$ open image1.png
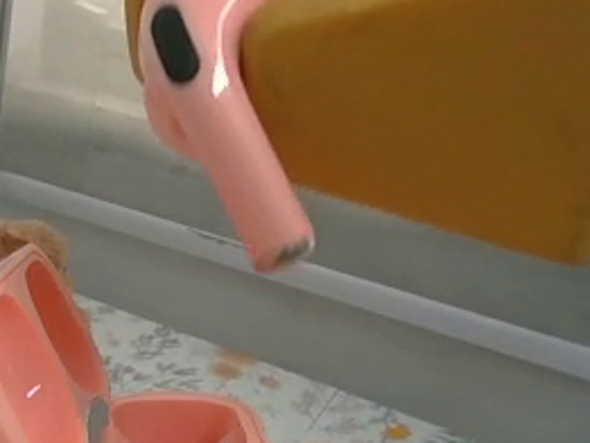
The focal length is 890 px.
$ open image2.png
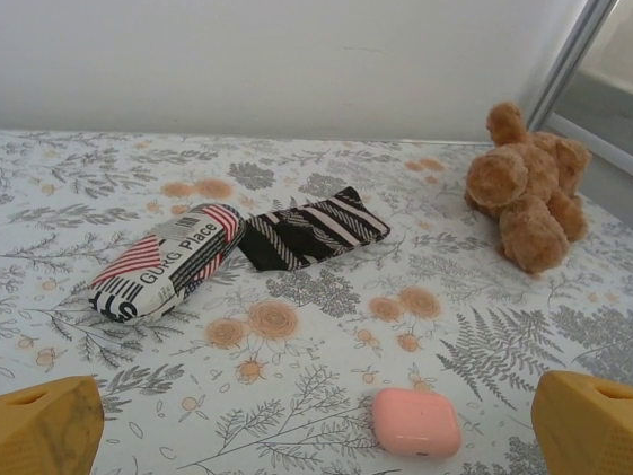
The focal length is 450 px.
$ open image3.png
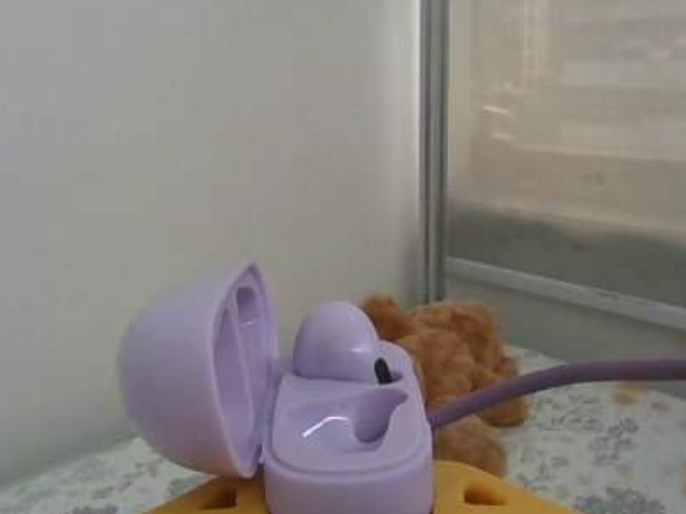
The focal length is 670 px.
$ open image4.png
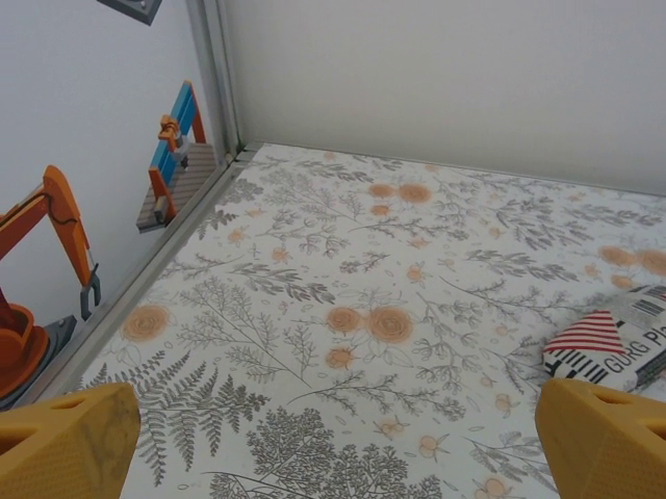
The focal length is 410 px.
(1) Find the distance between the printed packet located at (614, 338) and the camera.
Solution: roughly 31.4 cm
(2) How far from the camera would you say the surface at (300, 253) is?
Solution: roughly 43.0 cm
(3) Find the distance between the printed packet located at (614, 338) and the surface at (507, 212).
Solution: roughly 19.8 cm
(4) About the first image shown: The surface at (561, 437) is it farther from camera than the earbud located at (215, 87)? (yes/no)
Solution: yes
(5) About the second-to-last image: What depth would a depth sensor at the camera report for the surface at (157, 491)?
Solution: roughly 61.7 cm
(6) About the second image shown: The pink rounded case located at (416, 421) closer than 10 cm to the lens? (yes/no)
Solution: no
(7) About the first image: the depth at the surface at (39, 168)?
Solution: roughly 95.7 cm
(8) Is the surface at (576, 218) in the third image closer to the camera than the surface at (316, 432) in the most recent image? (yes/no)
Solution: no
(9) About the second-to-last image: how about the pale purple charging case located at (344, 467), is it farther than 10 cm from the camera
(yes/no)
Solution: no
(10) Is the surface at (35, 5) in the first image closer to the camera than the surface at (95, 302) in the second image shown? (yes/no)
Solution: no
